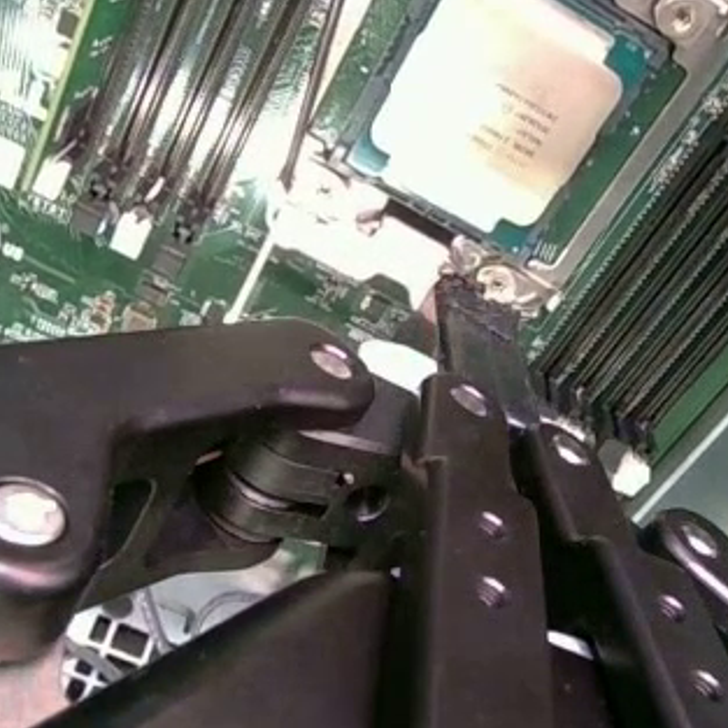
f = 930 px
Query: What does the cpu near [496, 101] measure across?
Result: 43 mm, roughly.
